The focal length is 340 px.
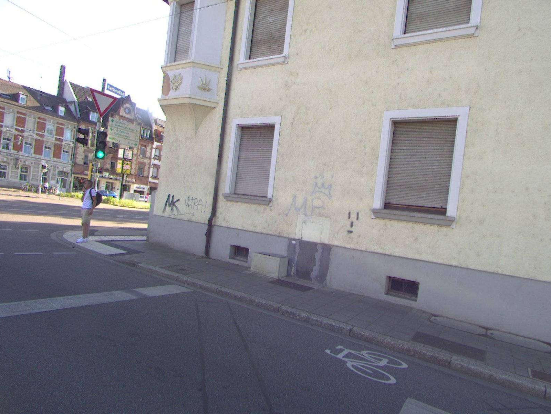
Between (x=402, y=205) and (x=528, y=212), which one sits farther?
(x=402, y=205)

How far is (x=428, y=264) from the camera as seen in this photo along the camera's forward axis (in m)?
6.06

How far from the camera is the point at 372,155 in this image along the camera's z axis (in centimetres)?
682

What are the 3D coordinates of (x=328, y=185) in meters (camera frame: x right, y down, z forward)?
(1.16, -0.44, 7.37)

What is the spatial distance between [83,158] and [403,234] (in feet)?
203

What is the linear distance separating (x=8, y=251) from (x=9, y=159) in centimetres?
5298

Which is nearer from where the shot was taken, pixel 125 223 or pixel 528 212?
pixel 528 212

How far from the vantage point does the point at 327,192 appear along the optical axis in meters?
7.39

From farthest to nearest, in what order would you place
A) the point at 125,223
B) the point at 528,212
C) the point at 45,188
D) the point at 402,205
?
the point at 45,188, the point at 125,223, the point at 402,205, the point at 528,212

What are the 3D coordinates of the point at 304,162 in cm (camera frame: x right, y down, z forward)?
(66, -96, 770)

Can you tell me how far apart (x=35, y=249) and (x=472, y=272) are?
9229 mm

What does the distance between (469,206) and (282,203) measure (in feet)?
12.8

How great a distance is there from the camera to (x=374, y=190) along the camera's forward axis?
22.2ft

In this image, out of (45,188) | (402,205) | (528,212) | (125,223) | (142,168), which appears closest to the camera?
(528,212)

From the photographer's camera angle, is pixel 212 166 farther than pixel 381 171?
Yes

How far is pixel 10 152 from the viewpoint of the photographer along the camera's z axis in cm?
4962

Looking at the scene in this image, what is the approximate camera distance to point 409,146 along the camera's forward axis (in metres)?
6.61

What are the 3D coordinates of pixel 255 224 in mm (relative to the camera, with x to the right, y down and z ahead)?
(-477, 415, 8388)

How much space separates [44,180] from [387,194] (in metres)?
59.9

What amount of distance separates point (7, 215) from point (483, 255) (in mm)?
16385

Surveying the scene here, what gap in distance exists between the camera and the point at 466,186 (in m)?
5.87

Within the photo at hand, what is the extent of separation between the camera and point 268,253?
7.92 metres

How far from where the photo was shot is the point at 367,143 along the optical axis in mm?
6937
